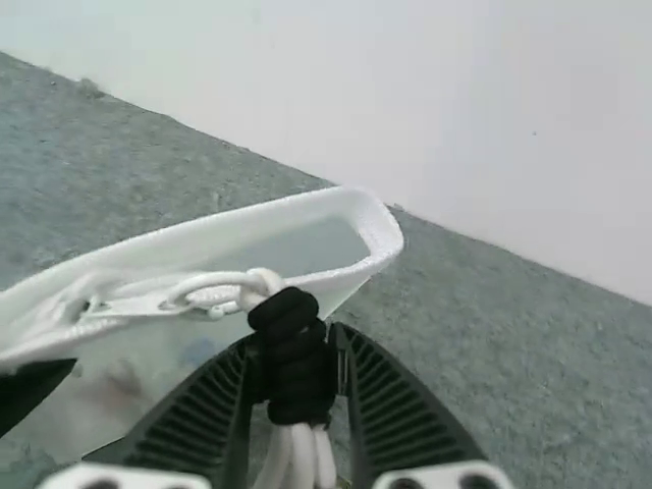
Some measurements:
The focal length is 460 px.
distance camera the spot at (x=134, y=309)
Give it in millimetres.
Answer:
134
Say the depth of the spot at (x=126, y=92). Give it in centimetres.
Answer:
53
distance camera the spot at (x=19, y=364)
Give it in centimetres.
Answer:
13
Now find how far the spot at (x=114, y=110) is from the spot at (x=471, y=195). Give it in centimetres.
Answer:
40
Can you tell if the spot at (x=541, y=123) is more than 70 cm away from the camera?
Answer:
no
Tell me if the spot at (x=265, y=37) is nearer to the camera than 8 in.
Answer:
no
